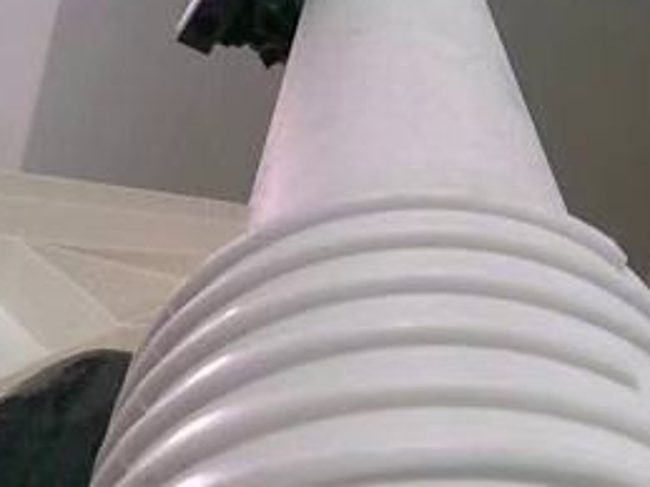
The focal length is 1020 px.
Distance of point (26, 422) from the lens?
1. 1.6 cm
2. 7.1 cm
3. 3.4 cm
2.
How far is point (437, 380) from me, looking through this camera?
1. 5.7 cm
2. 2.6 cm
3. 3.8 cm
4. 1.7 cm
1.
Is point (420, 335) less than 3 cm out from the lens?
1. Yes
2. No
2.
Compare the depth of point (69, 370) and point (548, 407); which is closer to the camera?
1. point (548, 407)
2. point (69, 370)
1.
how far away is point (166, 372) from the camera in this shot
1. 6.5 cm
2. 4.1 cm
1.
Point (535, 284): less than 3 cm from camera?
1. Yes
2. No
2.
